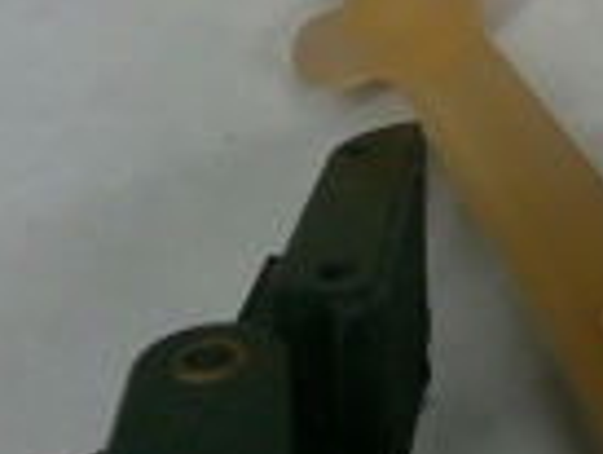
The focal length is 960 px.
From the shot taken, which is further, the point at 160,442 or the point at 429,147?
the point at 429,147

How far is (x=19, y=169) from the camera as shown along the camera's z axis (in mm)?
116

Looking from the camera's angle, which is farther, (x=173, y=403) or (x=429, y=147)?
(x=429, y=147)

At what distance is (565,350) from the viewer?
8.8 cm

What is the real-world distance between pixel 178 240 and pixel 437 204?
3.1 centimetres

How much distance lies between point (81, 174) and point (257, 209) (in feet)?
0.066

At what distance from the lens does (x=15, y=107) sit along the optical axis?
11.6 cm

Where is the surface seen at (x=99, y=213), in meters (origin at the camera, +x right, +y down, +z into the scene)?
(-0.022, -0.002, 0.115)

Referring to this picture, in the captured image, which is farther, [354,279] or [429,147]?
[429,147]

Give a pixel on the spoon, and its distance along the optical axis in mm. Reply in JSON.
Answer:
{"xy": [451, 107], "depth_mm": 91}

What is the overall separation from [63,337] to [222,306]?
1.8cm

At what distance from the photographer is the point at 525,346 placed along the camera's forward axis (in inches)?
4.32

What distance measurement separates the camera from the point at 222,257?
0.113m

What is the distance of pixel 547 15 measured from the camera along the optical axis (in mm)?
108

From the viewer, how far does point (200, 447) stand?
61 millimetres

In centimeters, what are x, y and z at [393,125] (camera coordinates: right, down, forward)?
(0.9, -1.0, 9.4)

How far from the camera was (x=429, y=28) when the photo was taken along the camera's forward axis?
9.3 cm

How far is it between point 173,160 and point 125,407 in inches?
2.08
